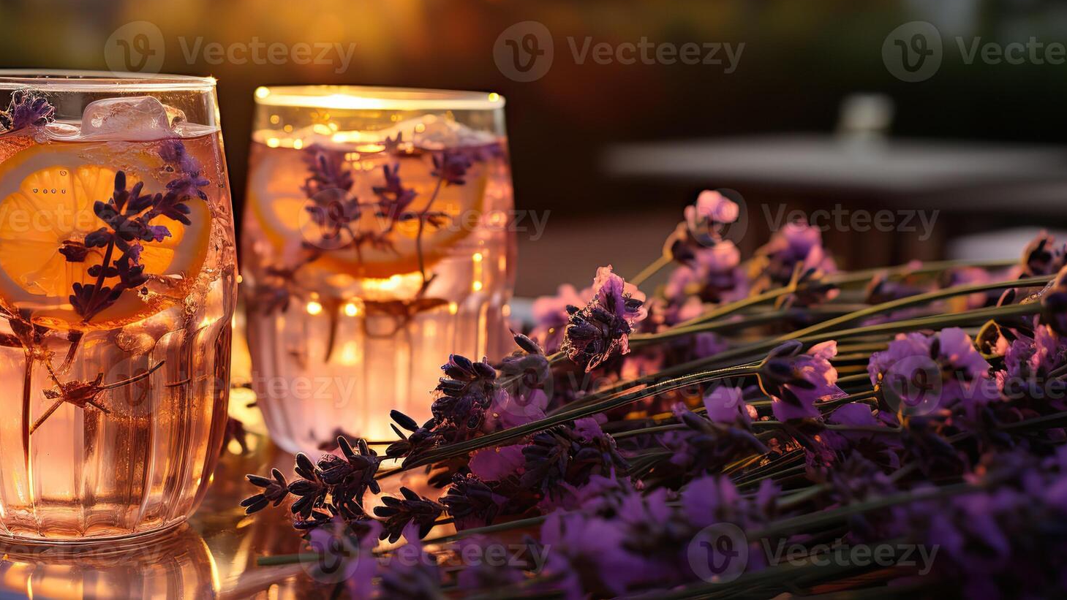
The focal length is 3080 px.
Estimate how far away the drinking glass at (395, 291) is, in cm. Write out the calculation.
Edges: (376, 87), (376, 441)
Real size ≈ 9.3 cm
Apparent size = 441 − 87 = 354 px
Depth = focal length × real size ÷ apparent size = 3080 × 9.3 ÷ 354 = 80.9 cm
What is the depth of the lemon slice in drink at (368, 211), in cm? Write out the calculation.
Edges: (246, 207), (484, 211)
Real size ≈ 6.3 cm
Apparent size = √((484 − 246)² + (211 − 207)²) = 238 px
Depth = focal length × real size ÷ apparent size = 3080 × 6.3 ÷ 238 = 81.5 cm
